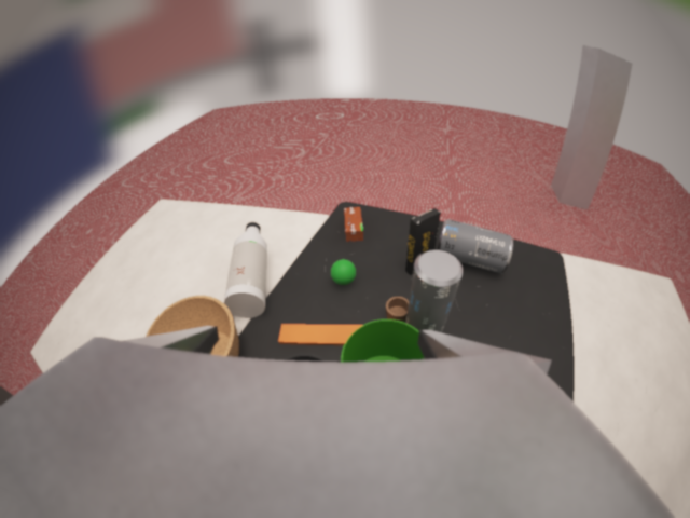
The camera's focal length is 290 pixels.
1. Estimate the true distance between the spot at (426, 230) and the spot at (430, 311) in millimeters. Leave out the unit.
144
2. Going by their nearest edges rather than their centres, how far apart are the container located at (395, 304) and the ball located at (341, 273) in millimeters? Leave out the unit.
69
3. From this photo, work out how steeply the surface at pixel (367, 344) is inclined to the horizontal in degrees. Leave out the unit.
90
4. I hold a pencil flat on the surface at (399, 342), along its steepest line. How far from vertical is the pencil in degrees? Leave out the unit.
0
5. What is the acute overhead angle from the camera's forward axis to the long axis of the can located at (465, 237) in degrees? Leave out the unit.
60
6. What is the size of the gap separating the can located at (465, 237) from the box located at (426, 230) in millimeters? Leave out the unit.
7
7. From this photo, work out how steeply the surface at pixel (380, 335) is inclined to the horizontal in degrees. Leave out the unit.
90
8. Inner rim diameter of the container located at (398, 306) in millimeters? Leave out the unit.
29
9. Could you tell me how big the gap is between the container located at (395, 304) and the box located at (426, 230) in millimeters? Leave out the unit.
64
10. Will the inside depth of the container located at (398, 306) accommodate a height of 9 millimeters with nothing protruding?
yes
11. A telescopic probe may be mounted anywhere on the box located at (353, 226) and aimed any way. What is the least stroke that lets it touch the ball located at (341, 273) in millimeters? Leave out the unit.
75
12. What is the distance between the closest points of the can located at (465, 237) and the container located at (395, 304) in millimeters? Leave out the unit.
111
